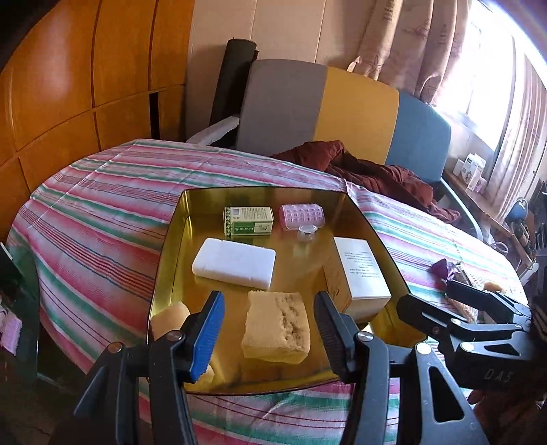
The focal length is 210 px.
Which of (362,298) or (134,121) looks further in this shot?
(134,121)

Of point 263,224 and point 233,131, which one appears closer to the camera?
point 263,224

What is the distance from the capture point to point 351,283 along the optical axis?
19.9 centimetres

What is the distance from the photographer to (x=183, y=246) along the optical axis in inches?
11.31

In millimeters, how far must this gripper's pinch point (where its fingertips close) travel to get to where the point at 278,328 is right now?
65

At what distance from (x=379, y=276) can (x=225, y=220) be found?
0.21m

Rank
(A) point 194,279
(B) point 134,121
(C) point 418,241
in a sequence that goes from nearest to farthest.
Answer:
(A) point 194,279 < (C) point 418,241 < (B) point 134,121

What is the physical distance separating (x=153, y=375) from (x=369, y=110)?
1105 millimetres

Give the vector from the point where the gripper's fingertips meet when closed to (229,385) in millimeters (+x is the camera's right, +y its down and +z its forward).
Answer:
(-38, 107, 36)

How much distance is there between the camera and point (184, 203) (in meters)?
0.30

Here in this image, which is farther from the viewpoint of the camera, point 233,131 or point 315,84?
point 233,131

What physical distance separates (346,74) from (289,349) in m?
1.10

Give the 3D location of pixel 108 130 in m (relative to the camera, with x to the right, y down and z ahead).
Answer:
(-0.708, -0.477, 0.633)

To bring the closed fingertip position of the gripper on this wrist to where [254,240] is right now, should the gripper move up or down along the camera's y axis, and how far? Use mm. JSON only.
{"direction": "up", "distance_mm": 33}

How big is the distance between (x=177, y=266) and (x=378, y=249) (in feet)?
0.90

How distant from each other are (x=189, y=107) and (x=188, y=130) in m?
0.18

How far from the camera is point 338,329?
79 mm

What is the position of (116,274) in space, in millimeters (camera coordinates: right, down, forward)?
(-211, 49, 233)

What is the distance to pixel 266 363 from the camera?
189 millimetres

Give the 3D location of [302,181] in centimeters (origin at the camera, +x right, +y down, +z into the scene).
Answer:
(7.6, -13.1, 46.3)

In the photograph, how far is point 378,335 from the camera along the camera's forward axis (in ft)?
0.72

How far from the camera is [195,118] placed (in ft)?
3.98

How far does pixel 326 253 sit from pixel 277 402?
21.8 cm

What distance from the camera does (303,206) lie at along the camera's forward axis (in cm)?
32.6

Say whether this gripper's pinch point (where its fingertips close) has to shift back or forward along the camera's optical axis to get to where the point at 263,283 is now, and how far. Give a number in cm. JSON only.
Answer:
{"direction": "forward", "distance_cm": 11.1}

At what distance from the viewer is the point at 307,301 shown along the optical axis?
24.8cm

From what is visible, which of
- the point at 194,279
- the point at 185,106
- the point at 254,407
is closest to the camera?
the point at 254,407
